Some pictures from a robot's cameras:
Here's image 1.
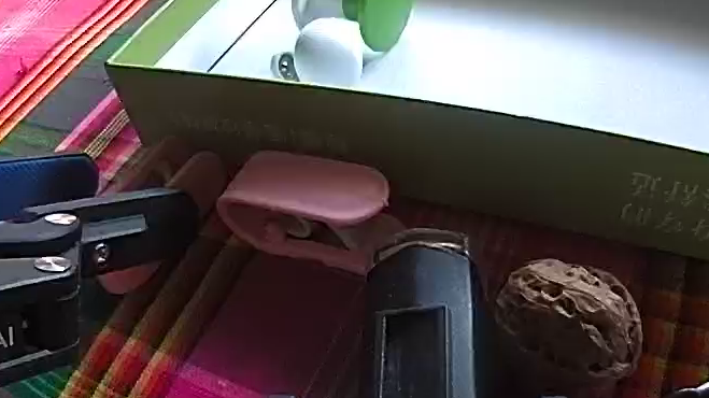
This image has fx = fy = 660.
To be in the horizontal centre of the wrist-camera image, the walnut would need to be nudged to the left.
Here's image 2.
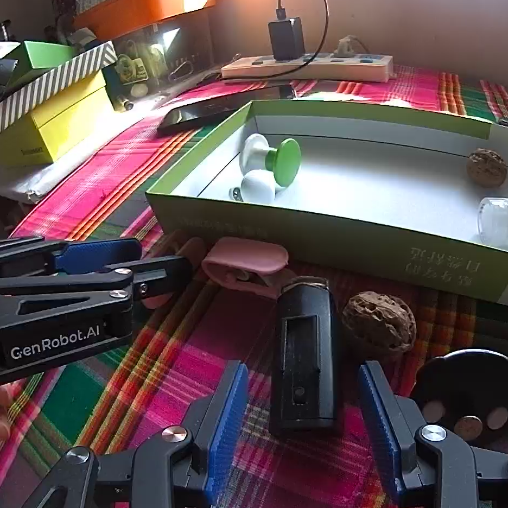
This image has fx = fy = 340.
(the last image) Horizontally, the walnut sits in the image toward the right.
